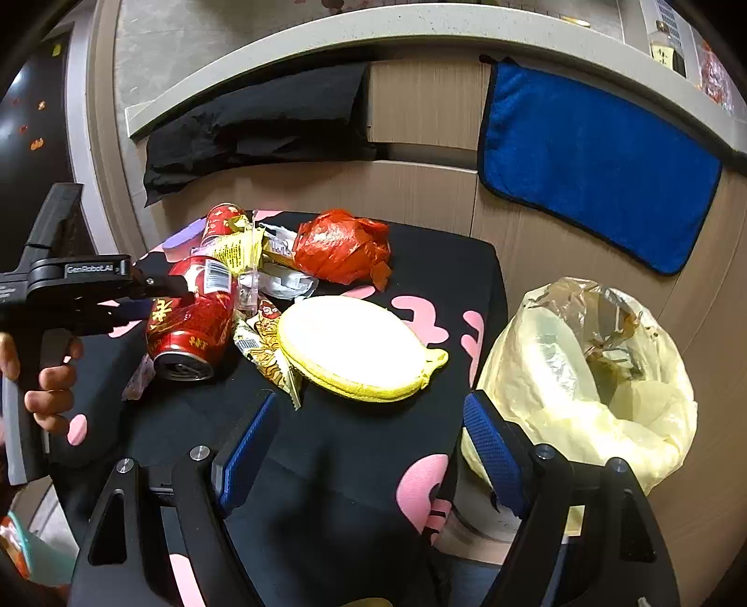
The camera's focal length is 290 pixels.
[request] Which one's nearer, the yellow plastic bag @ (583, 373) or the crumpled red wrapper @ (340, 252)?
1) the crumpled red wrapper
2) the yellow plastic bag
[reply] 2
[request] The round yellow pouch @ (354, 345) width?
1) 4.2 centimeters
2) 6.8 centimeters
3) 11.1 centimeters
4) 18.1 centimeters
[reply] 3
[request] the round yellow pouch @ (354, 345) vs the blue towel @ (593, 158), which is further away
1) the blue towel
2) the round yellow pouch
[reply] 1
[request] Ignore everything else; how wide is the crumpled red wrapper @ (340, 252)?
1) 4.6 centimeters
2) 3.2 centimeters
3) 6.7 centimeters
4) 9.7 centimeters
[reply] 4
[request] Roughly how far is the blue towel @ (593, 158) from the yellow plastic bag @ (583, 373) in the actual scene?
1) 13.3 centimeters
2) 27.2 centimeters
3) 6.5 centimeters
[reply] 2
